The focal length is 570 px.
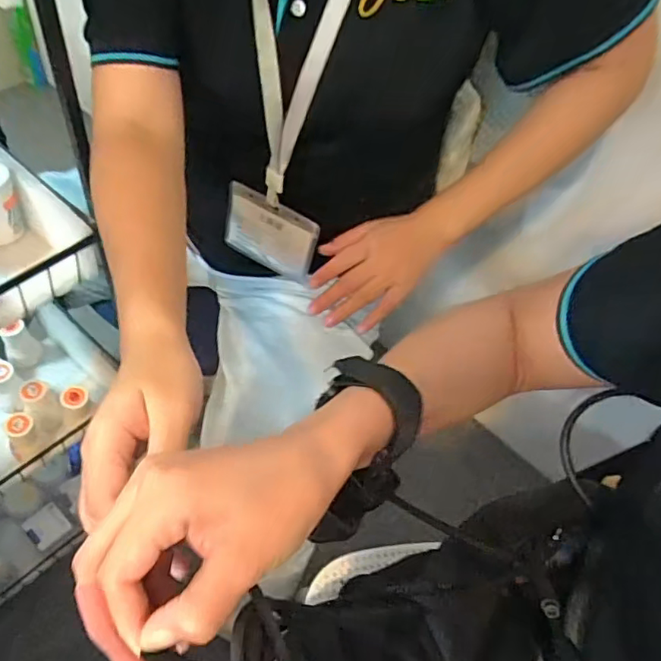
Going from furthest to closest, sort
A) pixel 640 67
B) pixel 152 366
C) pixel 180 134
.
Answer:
pixel 640 67, pixel 180 134, pixel 152 366

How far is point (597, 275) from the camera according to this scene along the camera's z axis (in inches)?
13.39

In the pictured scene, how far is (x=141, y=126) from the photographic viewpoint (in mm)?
457

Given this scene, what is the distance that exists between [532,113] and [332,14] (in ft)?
0.746

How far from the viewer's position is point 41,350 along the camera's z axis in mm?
791

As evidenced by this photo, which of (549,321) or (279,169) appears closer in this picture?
(549,321)

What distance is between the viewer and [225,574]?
0.197 metres

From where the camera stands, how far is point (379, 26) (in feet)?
1.699

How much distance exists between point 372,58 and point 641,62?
0.238 metres

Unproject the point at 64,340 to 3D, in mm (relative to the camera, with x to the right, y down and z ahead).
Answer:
(-392, 14, 787)

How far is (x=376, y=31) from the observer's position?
0.521 m

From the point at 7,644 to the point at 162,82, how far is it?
89.7cm

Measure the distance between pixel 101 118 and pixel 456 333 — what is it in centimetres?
30.5

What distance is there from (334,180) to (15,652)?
0.893 meters

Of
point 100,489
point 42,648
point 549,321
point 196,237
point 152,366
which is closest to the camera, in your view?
point 100,489

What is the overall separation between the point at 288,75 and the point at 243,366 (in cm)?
29.1

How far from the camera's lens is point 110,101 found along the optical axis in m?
0.443

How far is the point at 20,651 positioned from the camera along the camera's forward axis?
81.8 centimetres

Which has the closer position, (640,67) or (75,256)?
(75,256)

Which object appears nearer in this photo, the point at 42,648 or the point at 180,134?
the point at 180,134

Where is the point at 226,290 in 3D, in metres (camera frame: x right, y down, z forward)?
(-0.140, -0.049, 0.744)

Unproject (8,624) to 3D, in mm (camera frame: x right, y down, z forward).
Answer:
(-551, 501, 825)

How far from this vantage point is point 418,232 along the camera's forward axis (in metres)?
0.612
